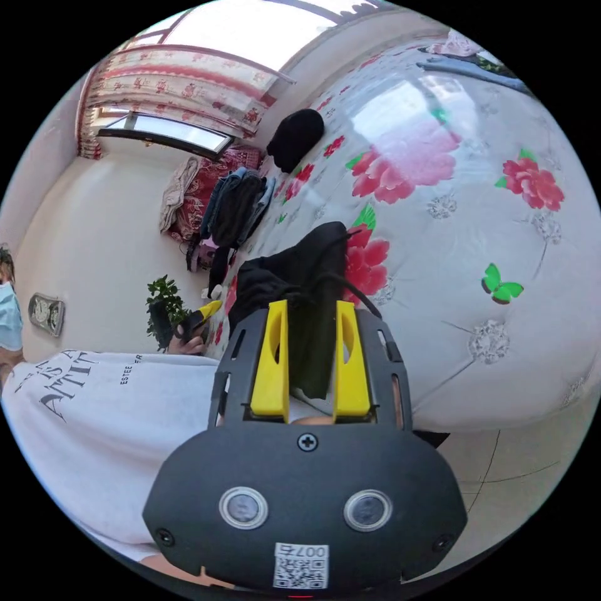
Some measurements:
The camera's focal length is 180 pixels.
For this image, is the spot at pixel (391, 235) less than 30 centimetres away from the camera? Write 1 for yes and 0 for no.
1

what is distance of the spot at pixel (422, 392) to the camera
Measure in centimetres. Digits only.
13.9

The spot at pixel (350, 245) further away than the spot at pixel (308, 200)? Write 1 for yes and 0 for no.
0

what is distance of the spot at pixel (179, 169) to the camera
Measure in centimetres. Digits only.
115.1

Can you tell if the spot at pixel (287, 209) is closer to the camera than the spot at pixel (434, 402)? Write 1 for yes and 0 for no.
0

